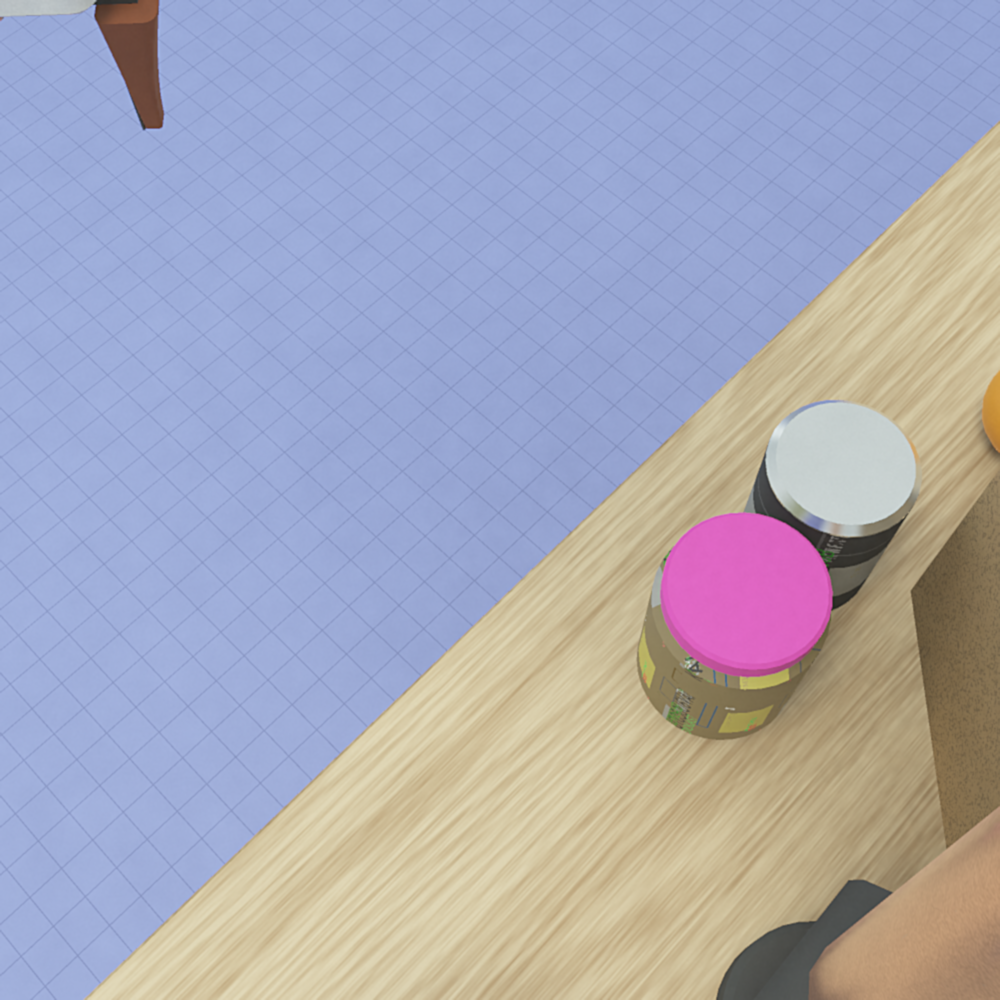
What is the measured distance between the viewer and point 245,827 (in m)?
1.36

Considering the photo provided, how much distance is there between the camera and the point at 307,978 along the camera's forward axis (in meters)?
0.60

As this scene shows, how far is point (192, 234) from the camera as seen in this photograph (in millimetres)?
1712

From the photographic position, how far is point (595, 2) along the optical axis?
189.3 centimetres

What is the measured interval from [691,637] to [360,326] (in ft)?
3.78

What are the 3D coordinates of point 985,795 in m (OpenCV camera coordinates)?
(0.221, 0.135, 0.573)

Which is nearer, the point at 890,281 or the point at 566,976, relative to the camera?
the point at 566,976

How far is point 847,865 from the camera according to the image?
0.62 m

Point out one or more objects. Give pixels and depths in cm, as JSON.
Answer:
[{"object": "can", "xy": [839, 485], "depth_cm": 59.3}]

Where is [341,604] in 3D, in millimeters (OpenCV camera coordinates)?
(-185, 122, 1470)

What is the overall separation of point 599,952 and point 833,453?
0.27m

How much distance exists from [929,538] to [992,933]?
0.45 meters

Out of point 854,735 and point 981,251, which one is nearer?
point 854,735

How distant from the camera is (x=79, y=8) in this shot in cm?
40.3

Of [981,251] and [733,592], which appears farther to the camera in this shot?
[981,251]

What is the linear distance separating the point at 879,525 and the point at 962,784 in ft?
0.44

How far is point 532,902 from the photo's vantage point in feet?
2.03

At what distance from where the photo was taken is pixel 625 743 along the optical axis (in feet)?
2.14
